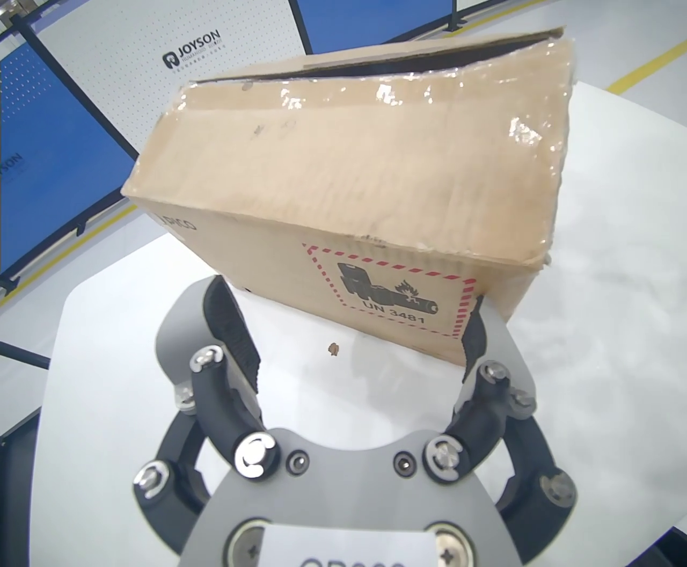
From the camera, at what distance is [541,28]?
1967 millimetres

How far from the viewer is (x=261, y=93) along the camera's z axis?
0.175 metres

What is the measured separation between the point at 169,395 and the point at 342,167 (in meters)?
0.319

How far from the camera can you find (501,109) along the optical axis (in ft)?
0.365

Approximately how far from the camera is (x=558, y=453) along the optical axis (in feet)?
0.588

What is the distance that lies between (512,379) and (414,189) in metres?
0.084

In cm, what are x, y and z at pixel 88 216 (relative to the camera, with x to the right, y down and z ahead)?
(-202.1, -51.8, 185.1)

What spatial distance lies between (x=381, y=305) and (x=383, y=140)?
3.89 inches

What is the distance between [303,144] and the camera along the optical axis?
5.81 inches

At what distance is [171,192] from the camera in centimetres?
18.2

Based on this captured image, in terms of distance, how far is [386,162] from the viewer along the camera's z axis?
12.5cm

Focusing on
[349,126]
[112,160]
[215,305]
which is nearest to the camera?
[215,305]

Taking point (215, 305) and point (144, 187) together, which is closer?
point (215, 305)

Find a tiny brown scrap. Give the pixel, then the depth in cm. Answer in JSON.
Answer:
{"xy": [333, 350], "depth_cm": 26.5}

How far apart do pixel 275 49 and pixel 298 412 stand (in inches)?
96.75

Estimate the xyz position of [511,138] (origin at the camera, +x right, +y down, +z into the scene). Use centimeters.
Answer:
(6.9, -6.2, 10.5)

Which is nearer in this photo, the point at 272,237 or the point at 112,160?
the point at 272,237

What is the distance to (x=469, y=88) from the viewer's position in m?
0.122
